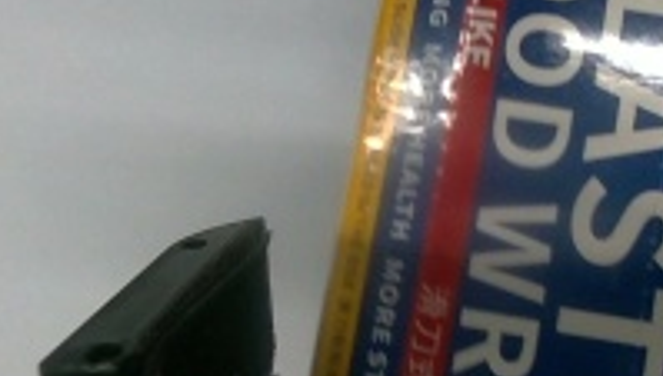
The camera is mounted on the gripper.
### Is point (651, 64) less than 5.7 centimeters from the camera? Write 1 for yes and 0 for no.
0

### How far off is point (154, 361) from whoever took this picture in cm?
I'd say 7.0 centimeters.

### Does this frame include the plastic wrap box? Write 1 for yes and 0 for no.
1

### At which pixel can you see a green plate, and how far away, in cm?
The camera can't see the green plate from here.

